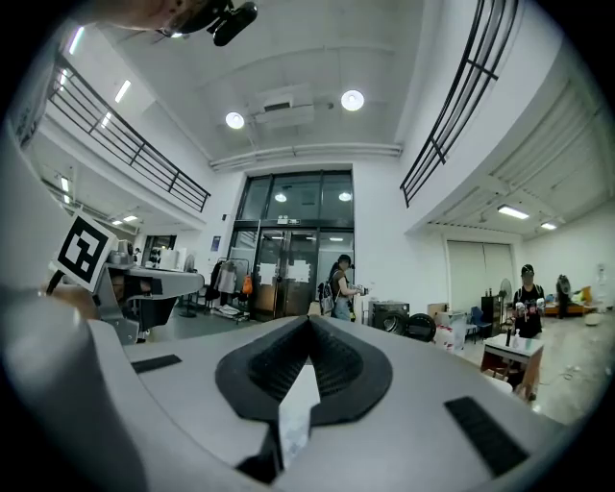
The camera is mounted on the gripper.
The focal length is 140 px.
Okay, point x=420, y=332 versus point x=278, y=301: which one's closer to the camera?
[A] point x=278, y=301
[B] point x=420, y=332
[B] point x=420, y=332

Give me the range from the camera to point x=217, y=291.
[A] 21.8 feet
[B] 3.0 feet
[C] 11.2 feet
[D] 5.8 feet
[C] 11.2 feet

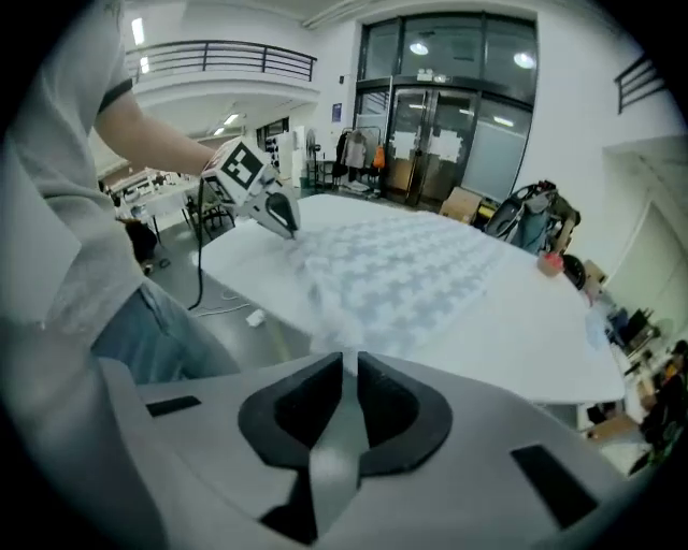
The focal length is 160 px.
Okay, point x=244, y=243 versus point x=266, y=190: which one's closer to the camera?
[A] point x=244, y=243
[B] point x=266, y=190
[B] point x=266, y=190

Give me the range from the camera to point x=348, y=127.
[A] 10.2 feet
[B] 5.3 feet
[A] 10.2 feet

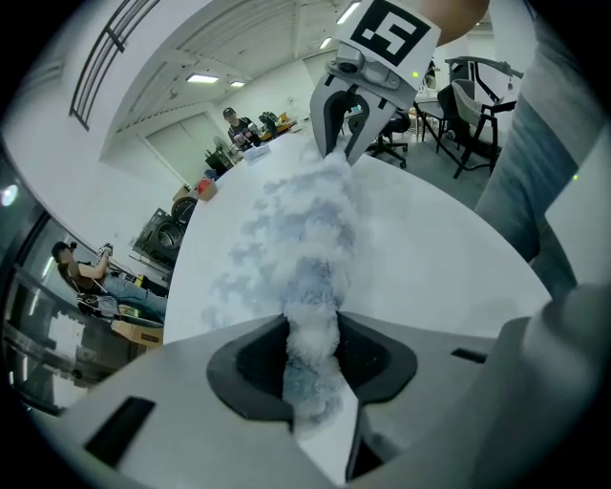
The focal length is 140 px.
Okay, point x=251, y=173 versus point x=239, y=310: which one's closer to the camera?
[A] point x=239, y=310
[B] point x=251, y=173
[A] point x=239, y=310

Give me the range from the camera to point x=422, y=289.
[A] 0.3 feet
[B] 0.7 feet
[A] 0.3 feet

